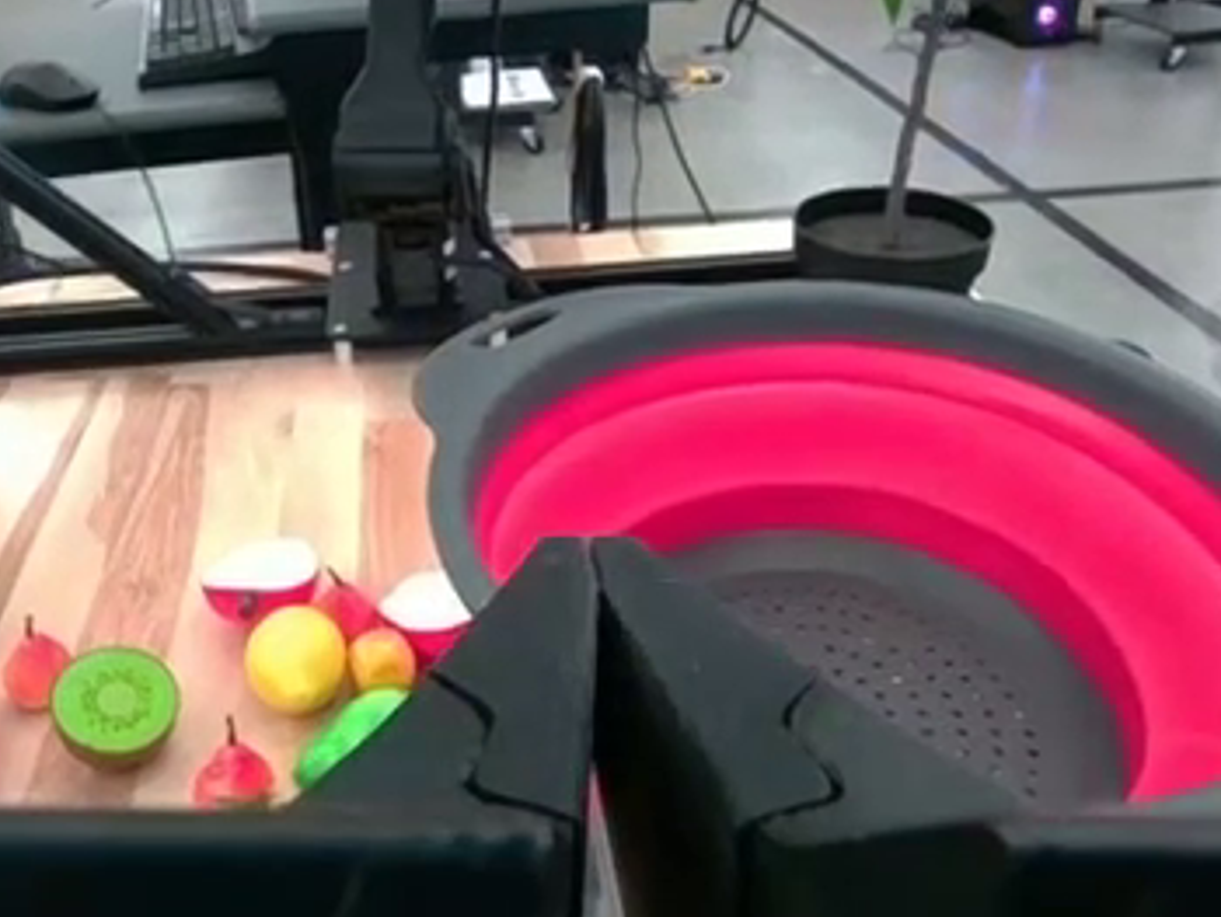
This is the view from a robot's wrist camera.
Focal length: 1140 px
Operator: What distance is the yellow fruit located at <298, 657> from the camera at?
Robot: Around 480 mm.
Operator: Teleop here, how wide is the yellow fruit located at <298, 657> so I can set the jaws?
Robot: Around 42 mm.
